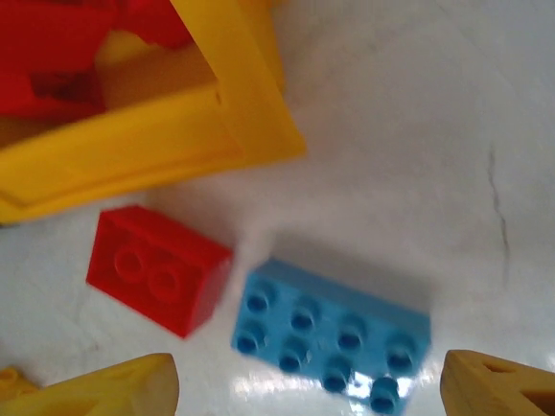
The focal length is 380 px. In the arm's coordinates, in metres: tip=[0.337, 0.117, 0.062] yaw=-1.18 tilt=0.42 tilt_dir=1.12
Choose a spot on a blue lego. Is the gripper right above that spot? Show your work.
Blue lego: at (330, 335)
Going straight down, the gripper lands at: (334, 326)
Error right in the image ≈ -0.002 m
Error up in the image ≈ -0.004 m
Image right, in the arm's axes = (cos(yaw), sin(yaw)) = (cos(-1.18), sin(-1.18)) = (0.381, -0.925)
Image up, in the arm's axes = (-sin(yaw), cos(yaw)) = (0.925, 0.381)
Move = error right × image right + error up × image up = -0.002 × (0.381, -0.925) + (-0.004) × (0.925, 0.381) = (-0.004, 0.000) m
Goal = tip + move = (0.337, 0.117) + (-0.004, 0.000) = (0.333, 0.117) m
Distance to move = √((-0.004)² + 0.000²) = 0.004 m
Lined up (within 0.02 m)? 0.004 < 0.02, so yes
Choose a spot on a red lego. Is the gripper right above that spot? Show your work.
Red lego: at (158, 268)
Going straight down, the gripper lands at: (334, 326)
Error right in the image ≈ -0.064 m
Error up in the image ≈ 0.016 m
Image right, in the arm's axes = (cos(yaw), sin(yaw)) = (cos(-1.18), sin(-1.18)) = (0.381, -0.925)
Image up, in the arm's axes = (-sin(yaw), cos(yaw)) = (0.925, 0.381)
Move = error right × image right + error up × image up = -0.064 × (0.381, -0.925) + 0.016 × (0.925, 0.381) = (-0.010, 0.065) m
Goal = tip + move = (0.337, 0.117) + (-0.010, 0.065) = (0.327, 0.182) m
Distance to move = √((-0.010)² + 0.065²) = 0.066 m
Lined up (within 0.02 m)? 0.066 ≥ 0.02, so no
